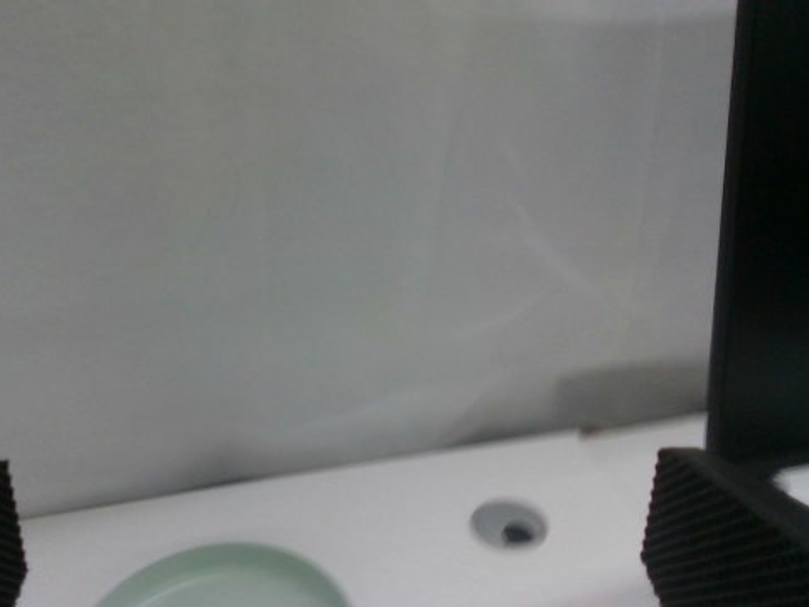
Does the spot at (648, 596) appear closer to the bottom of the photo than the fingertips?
yes
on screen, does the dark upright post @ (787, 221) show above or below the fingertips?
above
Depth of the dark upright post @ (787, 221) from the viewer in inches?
16.0
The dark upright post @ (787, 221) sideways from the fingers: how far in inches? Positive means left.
-9.7
